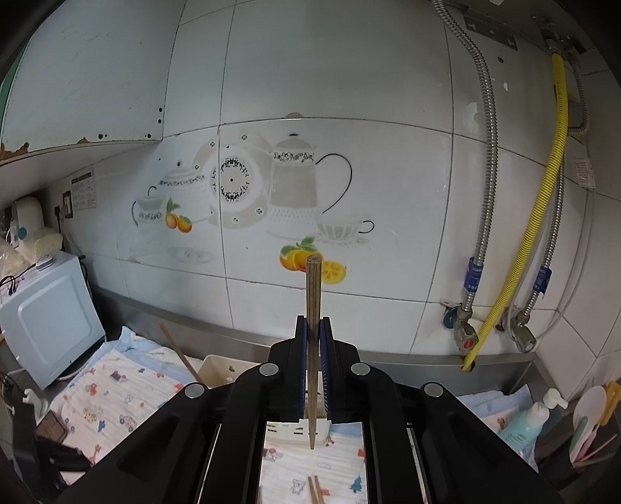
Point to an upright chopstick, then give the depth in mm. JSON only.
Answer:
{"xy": [313, 295], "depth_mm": 107}

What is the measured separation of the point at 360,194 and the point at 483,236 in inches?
6.86

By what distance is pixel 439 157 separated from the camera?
0.26 metres

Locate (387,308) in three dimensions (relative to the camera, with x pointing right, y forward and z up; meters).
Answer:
(0.121, 0.354, -0.069)

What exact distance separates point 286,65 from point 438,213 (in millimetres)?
295

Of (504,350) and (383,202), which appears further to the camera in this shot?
(504,350)

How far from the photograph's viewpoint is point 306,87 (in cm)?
25.6

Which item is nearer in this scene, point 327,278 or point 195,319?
point 327,278

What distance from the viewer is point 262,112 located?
28.0cm

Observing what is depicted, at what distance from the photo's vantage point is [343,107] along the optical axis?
0.851ft

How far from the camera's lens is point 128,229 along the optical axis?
0.41 m

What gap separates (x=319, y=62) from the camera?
0.779 ft

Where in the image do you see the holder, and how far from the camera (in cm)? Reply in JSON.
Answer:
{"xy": [217, 368], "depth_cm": 32.8}

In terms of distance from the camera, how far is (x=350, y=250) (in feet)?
1.09

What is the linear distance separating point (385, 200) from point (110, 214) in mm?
574

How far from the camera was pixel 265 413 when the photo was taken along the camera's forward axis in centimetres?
6.3

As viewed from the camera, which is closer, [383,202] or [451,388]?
[383,202]

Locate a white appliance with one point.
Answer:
[42,318]

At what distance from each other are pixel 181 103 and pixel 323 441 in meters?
0.60

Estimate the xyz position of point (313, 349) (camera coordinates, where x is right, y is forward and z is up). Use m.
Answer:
(0.002, 0.115, -0.043)
